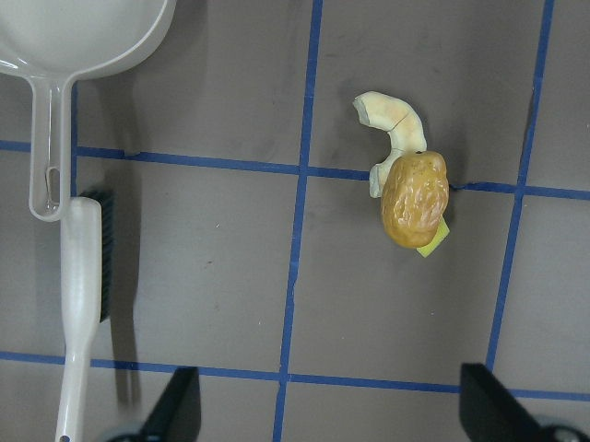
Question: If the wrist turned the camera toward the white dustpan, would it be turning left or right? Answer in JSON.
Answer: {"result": "left"}

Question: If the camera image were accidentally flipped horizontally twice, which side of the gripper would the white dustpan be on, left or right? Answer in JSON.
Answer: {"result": "left"}

